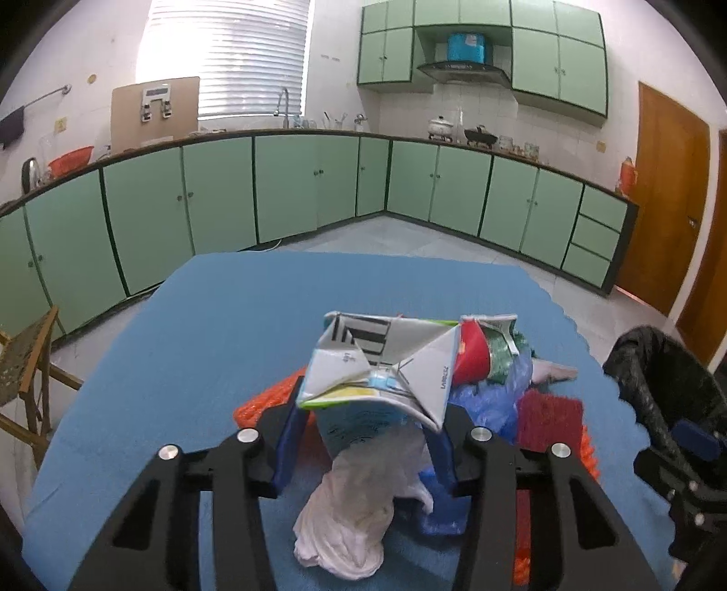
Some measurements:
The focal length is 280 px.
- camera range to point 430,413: 0.079 meters
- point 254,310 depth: 0.287 meters
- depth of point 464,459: 0.067 meters
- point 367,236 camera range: 1.950 meters
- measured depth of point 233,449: 0.066 meters
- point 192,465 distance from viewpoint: 0.062 meters
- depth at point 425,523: 0.108 meters
